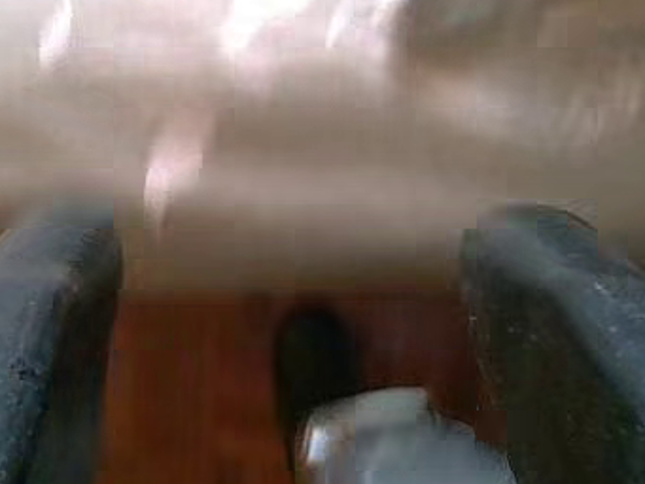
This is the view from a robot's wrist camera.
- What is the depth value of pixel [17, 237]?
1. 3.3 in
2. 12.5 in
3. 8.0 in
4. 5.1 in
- 1
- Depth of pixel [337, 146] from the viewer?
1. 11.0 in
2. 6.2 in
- 1
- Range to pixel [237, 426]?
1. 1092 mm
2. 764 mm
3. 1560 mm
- 2
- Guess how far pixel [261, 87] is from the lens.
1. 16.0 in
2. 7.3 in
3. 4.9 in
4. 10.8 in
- 4
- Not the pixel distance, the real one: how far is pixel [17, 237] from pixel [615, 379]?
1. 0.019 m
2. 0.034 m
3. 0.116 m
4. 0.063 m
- 4
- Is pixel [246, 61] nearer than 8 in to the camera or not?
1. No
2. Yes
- 1
